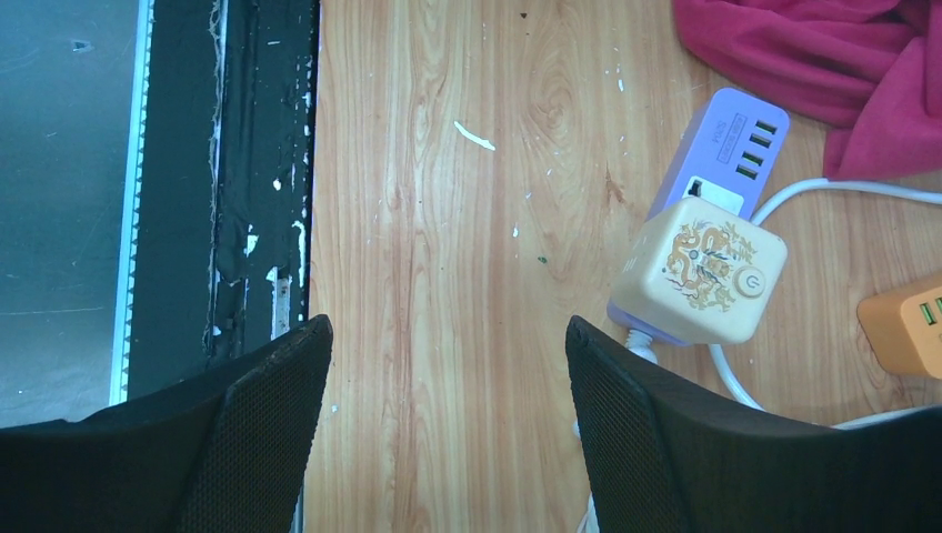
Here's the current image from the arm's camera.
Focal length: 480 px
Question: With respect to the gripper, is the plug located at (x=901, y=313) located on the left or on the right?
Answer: right

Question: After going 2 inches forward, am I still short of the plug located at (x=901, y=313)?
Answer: yes

